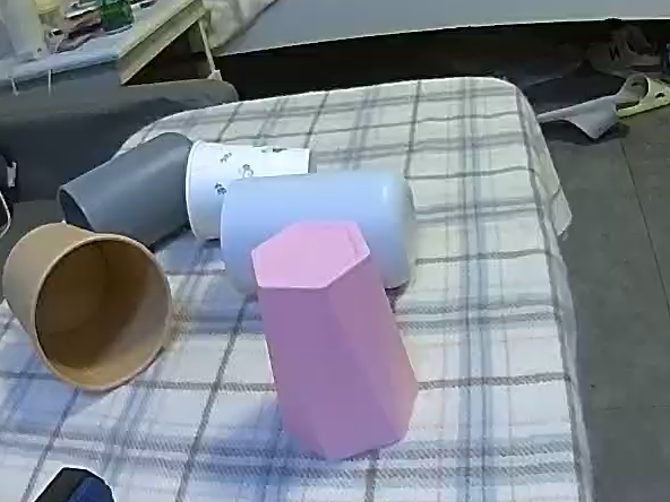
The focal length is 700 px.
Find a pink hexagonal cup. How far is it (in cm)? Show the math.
Pixel: (342, 372)
Endpoints: (313, 222), (359, 452)
Apparent span = √((359 - 313)² + (452 - 222)²) = 235 px
True span ≈ 10.7 cm
Depth = focal length · true span / apparent span = 700 · 10.7 / 235 = 31.9 cm
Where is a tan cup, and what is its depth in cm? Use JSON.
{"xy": [91, 295], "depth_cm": 42.8}
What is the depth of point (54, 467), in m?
0.329
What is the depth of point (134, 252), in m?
0.381
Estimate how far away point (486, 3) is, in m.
1.549
